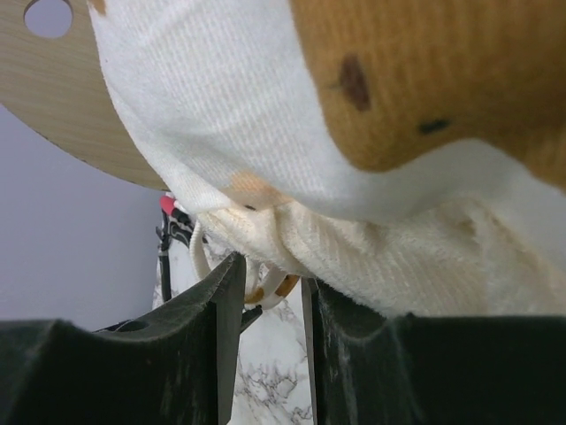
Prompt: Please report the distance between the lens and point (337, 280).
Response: 9 centimetres

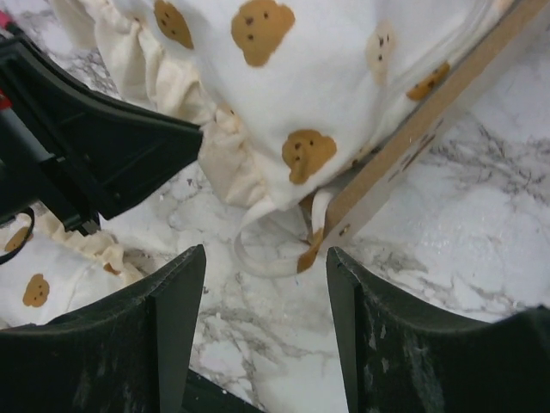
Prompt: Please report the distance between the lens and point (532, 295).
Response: 31 centimetres

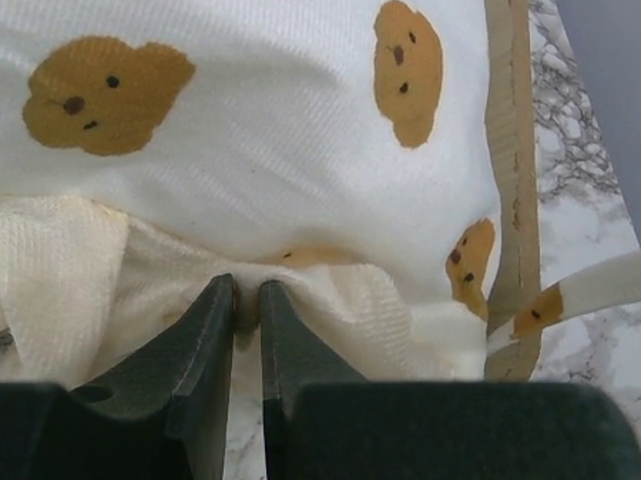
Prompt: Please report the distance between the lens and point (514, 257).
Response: 23 centimetres

